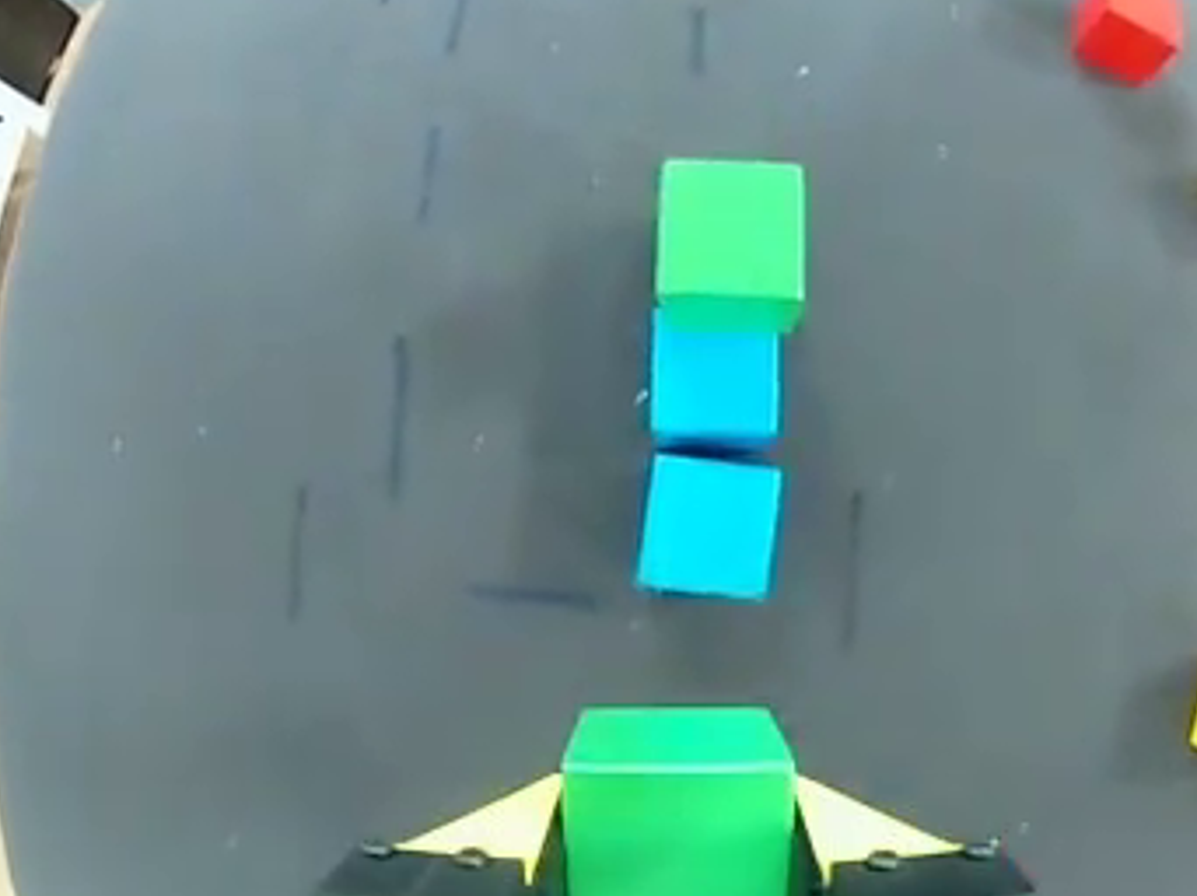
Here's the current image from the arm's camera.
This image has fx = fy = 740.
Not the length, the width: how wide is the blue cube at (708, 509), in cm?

3.0

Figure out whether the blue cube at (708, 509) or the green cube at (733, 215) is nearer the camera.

green cube

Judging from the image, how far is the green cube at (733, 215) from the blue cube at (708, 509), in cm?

6.7

